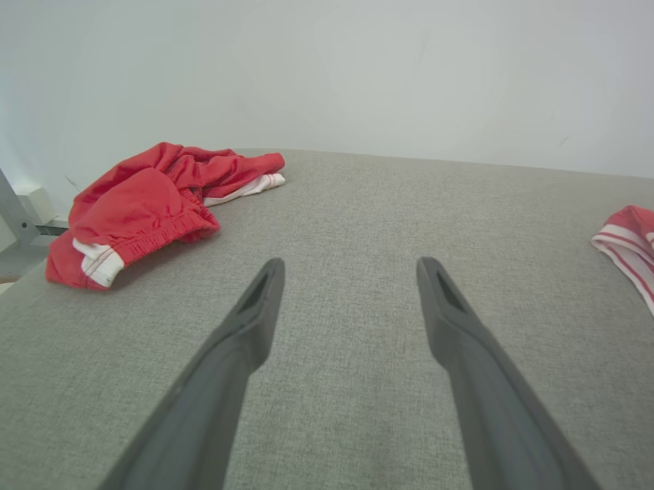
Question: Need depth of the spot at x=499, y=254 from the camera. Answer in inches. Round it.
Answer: 10 in

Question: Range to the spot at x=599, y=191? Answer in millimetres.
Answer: 348 mm

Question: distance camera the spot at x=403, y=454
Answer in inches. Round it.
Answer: 6 in

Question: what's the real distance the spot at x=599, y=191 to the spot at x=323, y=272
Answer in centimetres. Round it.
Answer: 34 cm

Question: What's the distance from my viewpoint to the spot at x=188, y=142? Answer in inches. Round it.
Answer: 27 in

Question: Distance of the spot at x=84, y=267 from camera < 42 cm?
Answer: Yes

